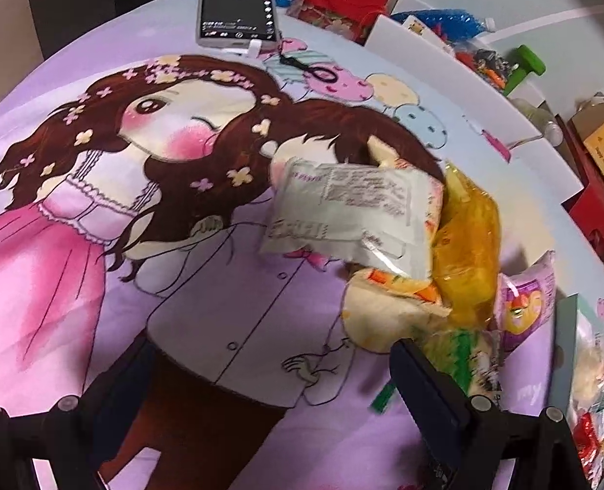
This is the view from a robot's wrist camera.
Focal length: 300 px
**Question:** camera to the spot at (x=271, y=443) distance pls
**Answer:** about 0.121 meters

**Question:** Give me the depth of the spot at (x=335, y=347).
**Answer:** about 0.147 meters

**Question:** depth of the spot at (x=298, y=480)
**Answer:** about 0.115 meters

